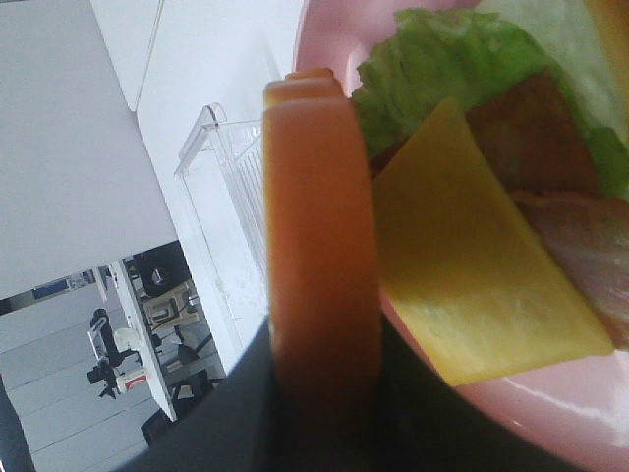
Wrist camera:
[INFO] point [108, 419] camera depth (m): 2.89
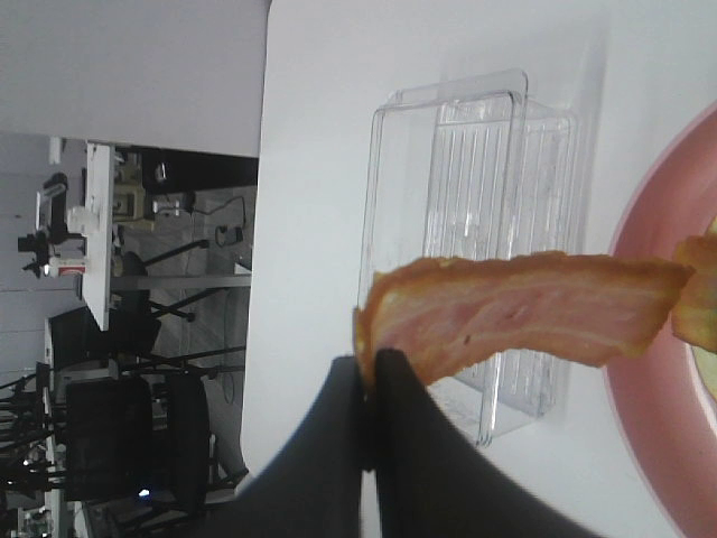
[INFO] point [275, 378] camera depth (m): 0.65
